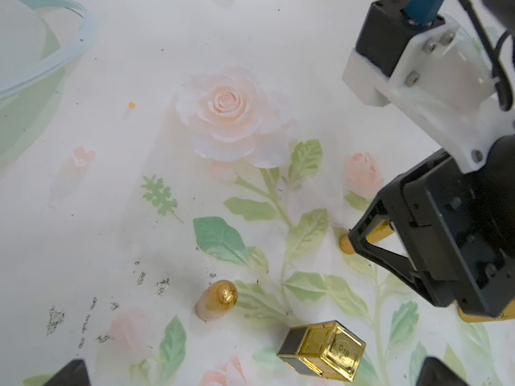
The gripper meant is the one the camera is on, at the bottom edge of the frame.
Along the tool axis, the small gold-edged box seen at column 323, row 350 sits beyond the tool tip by 7 centimetres.
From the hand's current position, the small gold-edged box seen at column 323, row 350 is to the right.
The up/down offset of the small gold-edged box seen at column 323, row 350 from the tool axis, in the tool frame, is 7 centimetres down.
